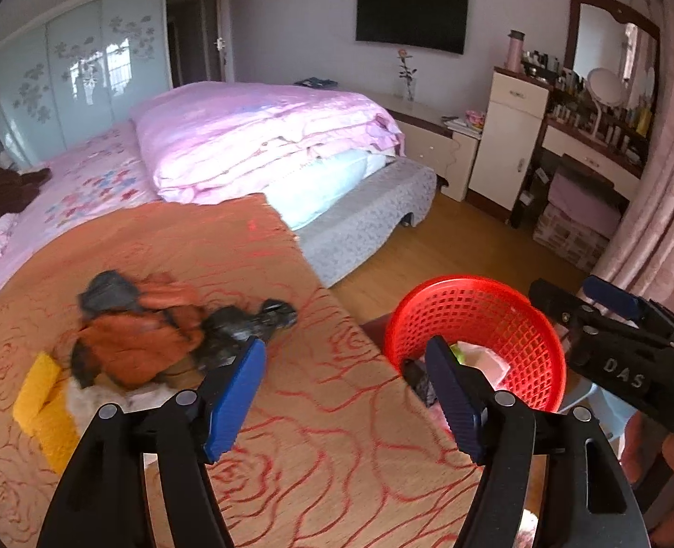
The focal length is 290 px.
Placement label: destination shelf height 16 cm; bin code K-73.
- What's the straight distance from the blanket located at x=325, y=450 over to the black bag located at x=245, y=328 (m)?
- 0.091 m.
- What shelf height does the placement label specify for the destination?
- The label specifies a shelf height of 16 cm.
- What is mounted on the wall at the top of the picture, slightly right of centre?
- A flat-screen television.
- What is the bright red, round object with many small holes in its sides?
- It is a plastic basket.
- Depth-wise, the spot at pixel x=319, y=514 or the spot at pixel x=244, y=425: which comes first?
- The spot at pixel x=319, y=514.
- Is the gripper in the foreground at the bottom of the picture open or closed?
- It is open.
